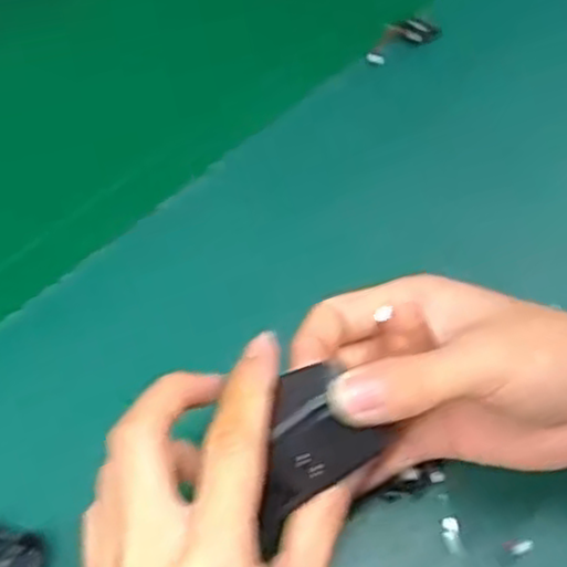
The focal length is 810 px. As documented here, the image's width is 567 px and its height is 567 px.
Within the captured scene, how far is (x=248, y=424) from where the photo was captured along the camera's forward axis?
0.292 metres

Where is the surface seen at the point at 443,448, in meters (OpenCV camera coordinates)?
(0.068, 0.069, 0.345)

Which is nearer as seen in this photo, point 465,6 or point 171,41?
point 465,6

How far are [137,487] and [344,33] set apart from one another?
1.765 ft

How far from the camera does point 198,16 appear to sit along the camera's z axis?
0.797 m

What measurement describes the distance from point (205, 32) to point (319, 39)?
13.0cm

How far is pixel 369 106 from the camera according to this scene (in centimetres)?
75.1

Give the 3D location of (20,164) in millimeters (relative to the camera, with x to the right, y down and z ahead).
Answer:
(-274, -127, 868)

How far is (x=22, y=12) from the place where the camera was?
32.49 inches

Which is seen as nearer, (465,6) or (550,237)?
(465,6)

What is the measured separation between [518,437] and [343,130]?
0.496 metres

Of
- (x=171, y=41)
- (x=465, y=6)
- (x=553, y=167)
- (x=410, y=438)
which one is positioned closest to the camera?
(x=410, y=438)

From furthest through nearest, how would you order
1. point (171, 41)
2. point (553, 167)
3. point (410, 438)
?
point (171, 41), point (553, 167), point (410, 438)

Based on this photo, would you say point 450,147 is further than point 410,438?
Yes

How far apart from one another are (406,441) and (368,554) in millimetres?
62

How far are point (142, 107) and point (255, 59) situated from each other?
137 millimetres

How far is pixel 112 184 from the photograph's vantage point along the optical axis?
0.871m

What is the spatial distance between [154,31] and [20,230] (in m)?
0.253

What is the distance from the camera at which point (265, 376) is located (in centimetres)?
30.5

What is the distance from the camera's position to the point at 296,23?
751mm

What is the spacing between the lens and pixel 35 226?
88.1cm

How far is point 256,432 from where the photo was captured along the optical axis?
0.292 m

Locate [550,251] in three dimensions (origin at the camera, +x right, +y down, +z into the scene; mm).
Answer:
(264, -31, 778)
